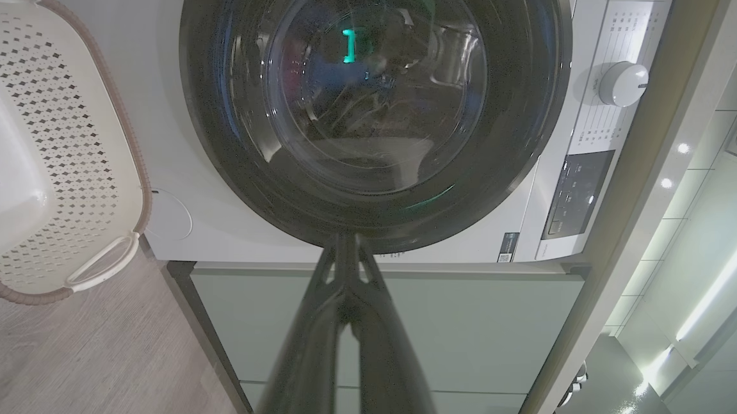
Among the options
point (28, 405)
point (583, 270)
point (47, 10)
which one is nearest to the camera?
point (47, 10)

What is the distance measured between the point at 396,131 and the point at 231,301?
0.51m

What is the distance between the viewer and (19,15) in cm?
28.9

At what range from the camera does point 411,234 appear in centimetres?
50.4

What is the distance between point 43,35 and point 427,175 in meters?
0.51

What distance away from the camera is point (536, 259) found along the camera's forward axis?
22.71 inches

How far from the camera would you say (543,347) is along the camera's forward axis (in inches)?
27.01

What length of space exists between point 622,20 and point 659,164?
215mm

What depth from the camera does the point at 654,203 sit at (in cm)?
48.8

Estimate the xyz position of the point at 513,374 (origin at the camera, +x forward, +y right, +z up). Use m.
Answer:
(0.738, 0.337, -0.393)

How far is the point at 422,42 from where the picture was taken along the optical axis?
0.41 metres

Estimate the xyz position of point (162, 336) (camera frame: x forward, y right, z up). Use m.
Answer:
(0.679, -0.464, -0.294)

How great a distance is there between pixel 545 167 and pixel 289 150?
1.286 feet

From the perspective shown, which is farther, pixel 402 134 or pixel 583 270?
pixel 583 270

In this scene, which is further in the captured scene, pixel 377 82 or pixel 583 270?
pixel 583 270

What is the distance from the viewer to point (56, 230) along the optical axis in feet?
1.31

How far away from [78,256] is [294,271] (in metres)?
0.34

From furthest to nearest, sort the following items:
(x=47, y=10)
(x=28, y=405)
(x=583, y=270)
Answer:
(x=583, y=270), (x=28, y=405), (x=47, y=10)

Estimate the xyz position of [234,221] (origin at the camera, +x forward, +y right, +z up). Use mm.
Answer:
(547, -239, -25)

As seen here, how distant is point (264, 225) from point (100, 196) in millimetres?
241

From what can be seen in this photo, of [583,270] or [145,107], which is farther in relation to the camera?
[583,270]

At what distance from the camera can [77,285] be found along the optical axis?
0.33 meters

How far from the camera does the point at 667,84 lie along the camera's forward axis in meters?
0.42
